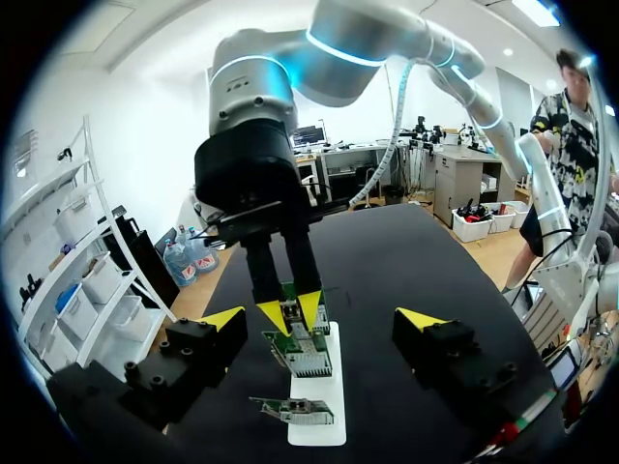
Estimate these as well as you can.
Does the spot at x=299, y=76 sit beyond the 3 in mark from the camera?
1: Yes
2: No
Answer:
1
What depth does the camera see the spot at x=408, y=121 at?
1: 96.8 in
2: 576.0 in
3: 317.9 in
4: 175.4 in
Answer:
1
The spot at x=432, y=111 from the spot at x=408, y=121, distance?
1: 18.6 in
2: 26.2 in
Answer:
1
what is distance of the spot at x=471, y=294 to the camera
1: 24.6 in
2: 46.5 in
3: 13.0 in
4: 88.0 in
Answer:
3
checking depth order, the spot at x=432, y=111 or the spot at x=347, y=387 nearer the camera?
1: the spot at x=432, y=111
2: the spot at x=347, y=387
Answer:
2
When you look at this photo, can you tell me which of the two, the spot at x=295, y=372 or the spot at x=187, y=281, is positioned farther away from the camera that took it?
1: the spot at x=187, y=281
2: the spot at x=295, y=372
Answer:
1
